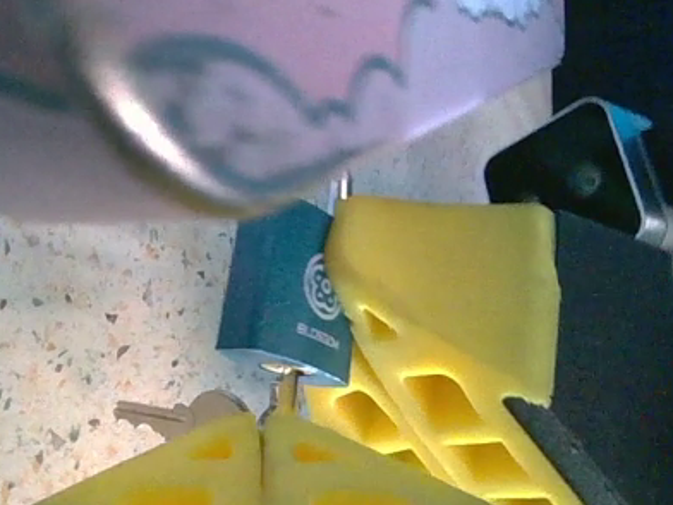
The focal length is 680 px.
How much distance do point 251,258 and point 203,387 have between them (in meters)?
0.063

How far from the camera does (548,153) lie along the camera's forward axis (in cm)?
19.7

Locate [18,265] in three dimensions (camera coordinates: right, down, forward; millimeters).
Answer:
(-53, 2, 107)

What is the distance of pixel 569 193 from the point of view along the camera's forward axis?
0.192 m

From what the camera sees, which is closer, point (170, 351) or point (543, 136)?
point (170, 351)

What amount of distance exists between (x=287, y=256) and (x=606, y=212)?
11.2cm

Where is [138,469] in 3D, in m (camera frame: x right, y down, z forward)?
(-0.022, 0.024, 0.074)

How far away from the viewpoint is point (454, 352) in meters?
0.105

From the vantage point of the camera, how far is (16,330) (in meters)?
0.107

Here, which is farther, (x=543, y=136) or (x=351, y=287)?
(x=543, y=136)

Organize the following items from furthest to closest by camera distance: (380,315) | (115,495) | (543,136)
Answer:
(543,136), (380,315), (115,495)

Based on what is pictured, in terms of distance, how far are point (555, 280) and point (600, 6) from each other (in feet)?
2.973

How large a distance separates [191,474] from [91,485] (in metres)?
0.011

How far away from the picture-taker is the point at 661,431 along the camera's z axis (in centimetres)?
11.9

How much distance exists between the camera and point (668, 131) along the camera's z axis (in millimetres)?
188

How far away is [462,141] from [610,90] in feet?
1.862

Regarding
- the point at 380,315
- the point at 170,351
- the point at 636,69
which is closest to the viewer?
the point at 380,315

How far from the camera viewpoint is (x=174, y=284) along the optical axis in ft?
0.482

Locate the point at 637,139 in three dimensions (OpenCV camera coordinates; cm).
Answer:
(8.0, -3.1, 19.0)

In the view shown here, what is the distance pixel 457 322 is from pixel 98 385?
0.068 m

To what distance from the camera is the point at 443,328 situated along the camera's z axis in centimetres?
10.6

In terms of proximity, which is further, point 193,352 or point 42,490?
point 193,352

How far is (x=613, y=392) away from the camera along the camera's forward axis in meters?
0.114
